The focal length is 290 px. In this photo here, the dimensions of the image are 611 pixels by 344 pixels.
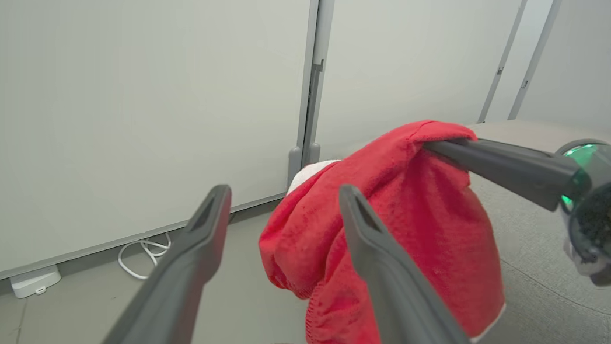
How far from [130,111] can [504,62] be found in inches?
62.63

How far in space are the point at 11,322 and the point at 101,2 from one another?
685 mm

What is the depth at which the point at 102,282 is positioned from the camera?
0.662 meters

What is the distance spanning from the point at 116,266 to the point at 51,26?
1.851ft

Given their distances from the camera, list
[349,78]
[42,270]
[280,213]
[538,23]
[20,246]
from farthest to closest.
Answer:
[538,23], [349,78], [42,270], [20,246], [280,213]

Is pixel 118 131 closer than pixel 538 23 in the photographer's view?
Yes

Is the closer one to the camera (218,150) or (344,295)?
(344,295)

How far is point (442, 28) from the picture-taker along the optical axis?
1.029 metres

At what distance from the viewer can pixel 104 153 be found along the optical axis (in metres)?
0.596

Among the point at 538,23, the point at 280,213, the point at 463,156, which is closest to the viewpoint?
the point at 463,156

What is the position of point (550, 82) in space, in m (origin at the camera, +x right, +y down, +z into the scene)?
(1.070, -0.391, 1.238)

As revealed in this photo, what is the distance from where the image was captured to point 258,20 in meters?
0.667

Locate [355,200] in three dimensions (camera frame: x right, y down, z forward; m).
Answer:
(0.016, 0.009, 0.092)

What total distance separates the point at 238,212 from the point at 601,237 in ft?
3.031

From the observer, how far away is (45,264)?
61.2cm

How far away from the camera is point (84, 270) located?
2.253 ft

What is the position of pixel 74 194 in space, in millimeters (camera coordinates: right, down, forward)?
(-508, 49, 592)

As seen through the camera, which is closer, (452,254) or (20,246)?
(452,254)

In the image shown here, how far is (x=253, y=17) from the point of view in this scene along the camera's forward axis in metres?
0.659

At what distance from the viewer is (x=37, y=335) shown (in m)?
0.530

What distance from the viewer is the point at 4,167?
19.63 inches

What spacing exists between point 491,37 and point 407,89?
51.7 cm

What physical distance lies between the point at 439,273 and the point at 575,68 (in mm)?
1500
